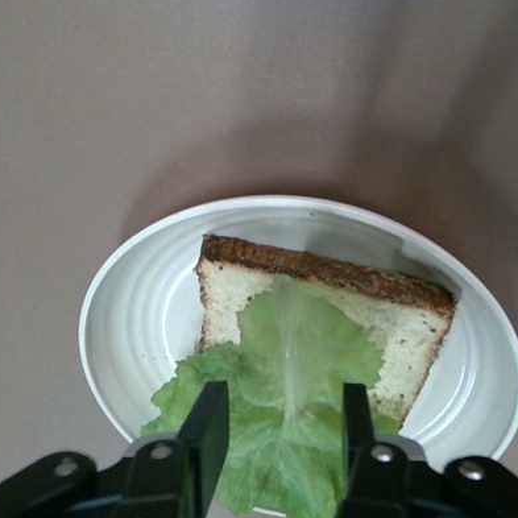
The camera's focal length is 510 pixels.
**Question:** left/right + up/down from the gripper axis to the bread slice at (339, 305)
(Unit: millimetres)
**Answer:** Move 19 millimetres right and 22 millimetres up.

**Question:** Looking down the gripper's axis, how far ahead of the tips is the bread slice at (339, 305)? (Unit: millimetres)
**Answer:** It's 50 millimetres.

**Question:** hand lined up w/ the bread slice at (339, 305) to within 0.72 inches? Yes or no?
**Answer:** No

